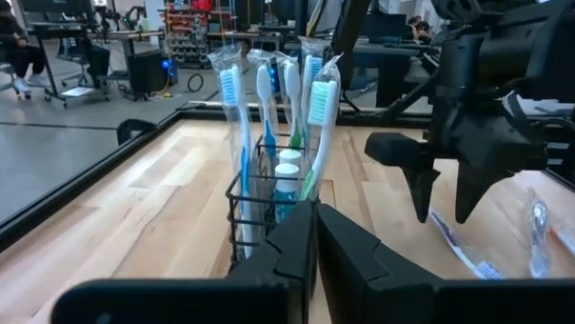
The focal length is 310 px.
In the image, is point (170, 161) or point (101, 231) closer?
point (101, 231)

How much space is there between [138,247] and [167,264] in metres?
0.050

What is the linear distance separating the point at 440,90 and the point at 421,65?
836 mm

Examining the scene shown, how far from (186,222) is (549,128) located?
770mm

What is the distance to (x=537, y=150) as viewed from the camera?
23.6cm

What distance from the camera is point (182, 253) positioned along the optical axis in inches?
13.21

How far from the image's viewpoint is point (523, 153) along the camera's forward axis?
238 millimetres

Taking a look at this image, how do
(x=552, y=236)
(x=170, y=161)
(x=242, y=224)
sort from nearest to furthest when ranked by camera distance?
(x=242, y=224)
(x=552, y=236)
(x=170, y=161)

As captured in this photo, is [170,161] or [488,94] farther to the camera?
[170,161]

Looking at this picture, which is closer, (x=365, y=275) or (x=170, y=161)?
(x=365, y=275)

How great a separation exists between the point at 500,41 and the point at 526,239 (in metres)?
0.246

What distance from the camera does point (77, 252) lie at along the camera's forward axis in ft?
1.116

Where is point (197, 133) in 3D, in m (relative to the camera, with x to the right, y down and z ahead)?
(-0.190, -0.059, 0.647)

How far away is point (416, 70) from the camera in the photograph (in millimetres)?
1006

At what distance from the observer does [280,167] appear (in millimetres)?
292

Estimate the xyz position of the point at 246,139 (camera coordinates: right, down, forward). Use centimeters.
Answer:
(-3.3, -1.8, 24.8)

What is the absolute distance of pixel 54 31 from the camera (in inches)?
111.77

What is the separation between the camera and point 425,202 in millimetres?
351

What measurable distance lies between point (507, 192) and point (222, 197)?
0.419 meters

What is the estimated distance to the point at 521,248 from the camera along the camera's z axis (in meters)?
0.352

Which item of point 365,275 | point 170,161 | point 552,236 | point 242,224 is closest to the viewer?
point 365,275

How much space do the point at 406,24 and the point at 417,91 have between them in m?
0.568

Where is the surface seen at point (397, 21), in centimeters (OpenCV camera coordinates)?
(40.9, -52.3, 114.0)
